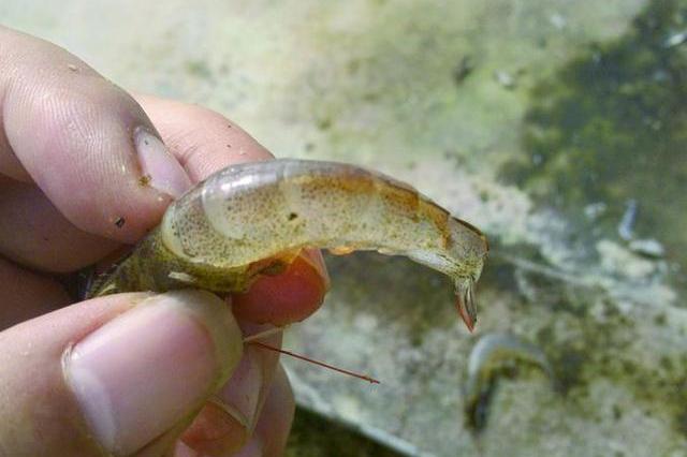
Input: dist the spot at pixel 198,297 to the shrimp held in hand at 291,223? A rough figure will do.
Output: About 21mm
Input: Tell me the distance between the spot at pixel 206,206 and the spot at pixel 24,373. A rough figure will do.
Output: About 31mm
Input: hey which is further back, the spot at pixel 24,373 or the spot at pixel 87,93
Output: The spot at pixel 87,93
